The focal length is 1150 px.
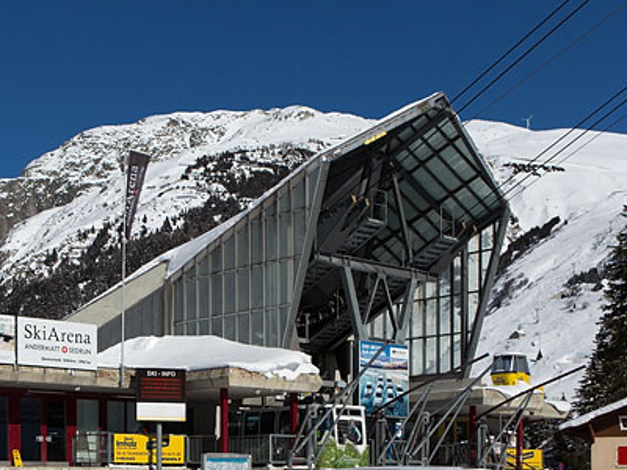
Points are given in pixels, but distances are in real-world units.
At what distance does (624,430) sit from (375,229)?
14816 mm

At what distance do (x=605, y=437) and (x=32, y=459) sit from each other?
2064 centimetres

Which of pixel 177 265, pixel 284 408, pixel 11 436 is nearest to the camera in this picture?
pixel 11 436

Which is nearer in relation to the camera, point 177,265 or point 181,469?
point 181,469

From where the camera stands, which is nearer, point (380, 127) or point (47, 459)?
point (47, 459)

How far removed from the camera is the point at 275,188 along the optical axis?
48.8m

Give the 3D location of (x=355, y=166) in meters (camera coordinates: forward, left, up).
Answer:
(50.43, -1.79, 2.95)

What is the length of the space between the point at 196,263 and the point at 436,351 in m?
13.3

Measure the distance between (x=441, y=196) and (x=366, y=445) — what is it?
1913 cm

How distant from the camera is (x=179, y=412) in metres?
30.8

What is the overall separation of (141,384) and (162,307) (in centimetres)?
2287

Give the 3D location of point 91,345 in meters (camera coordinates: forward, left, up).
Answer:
(37.25, 7.27, -3.61)

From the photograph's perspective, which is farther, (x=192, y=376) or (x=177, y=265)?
(x=177, y=265)

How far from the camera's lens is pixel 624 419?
42.2 metres

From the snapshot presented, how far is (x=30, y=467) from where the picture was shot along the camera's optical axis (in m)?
36.4

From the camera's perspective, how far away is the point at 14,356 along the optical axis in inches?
1395

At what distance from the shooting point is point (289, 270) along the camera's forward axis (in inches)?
1885

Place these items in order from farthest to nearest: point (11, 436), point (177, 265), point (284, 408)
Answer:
point (177, 265) > point (284, 408) > point (11, 436)

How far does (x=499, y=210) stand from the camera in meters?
56.9

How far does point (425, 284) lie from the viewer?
58431 mm

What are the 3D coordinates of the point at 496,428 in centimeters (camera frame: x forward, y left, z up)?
(5794, -914, -971)

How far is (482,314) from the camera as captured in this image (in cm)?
5645

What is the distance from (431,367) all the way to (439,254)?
5.64m
